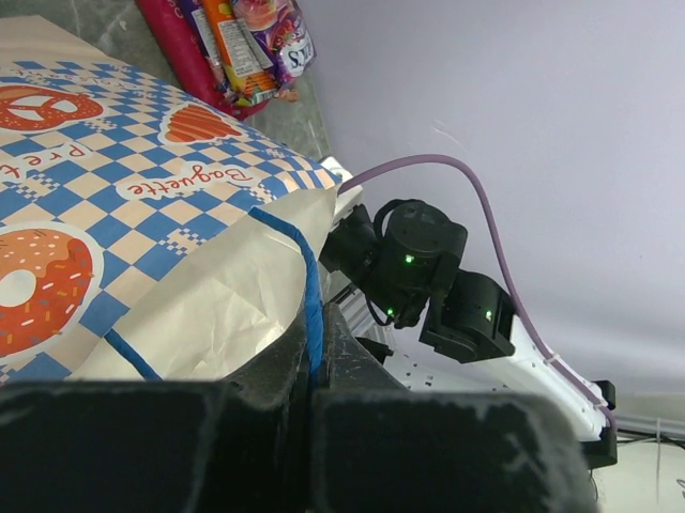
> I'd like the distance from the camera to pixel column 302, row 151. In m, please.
approx. 0.715 m
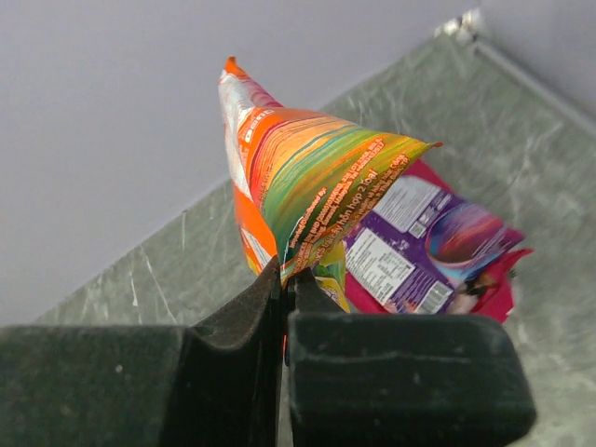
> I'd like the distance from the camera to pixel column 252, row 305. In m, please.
approx. 0.092 m
